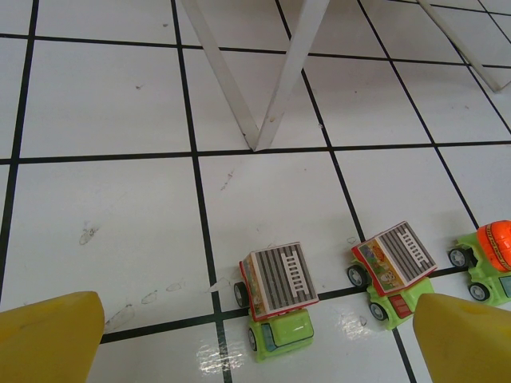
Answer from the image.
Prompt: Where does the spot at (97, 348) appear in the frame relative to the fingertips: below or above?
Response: below

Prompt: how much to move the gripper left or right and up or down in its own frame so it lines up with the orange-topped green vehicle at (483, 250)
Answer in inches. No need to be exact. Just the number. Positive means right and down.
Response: 6, 2

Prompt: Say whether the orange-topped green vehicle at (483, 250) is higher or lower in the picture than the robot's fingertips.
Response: higher

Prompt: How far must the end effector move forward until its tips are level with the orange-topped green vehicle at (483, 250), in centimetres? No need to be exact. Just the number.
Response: 9

